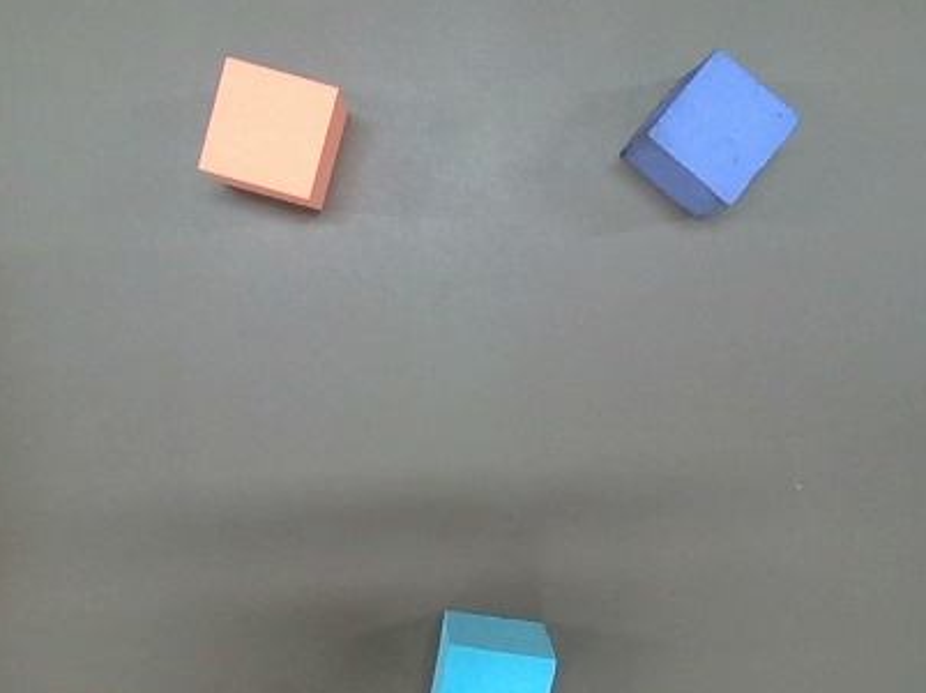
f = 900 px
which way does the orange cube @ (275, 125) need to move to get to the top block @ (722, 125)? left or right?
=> right
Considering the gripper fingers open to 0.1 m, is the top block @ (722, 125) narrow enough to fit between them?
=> yes
